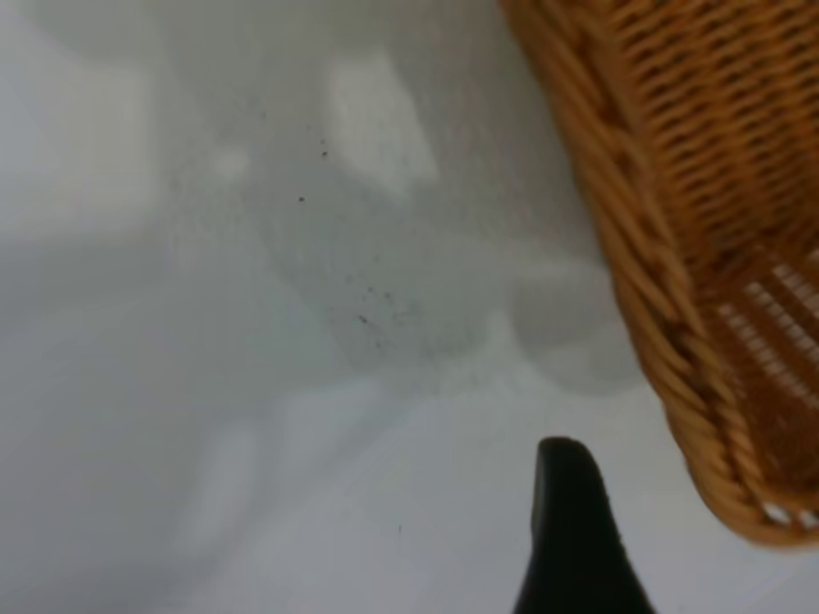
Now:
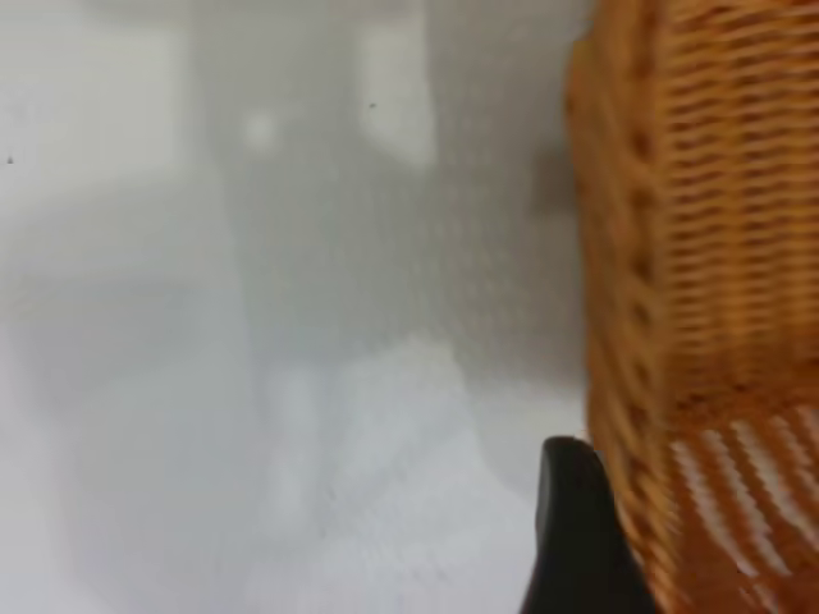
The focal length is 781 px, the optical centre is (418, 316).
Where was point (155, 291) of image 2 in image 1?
out of view
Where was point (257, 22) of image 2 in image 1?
out of view
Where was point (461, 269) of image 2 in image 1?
out of view
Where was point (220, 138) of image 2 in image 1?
out of view
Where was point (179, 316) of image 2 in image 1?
out of view
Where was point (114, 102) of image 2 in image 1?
out of view
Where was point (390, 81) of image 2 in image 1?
out of view
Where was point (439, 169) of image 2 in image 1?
out of view
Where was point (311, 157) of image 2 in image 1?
out of view
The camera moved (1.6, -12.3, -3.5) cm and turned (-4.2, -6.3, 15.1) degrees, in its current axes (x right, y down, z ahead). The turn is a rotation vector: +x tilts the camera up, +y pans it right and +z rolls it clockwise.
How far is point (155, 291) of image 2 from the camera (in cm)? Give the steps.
In image 1: out of view, so can't triangulate
Depth ≈ 23.7 cm
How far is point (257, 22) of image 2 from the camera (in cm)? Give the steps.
In image 1: out of view, so can't triangulate
Depth ≈ 21.9 cm
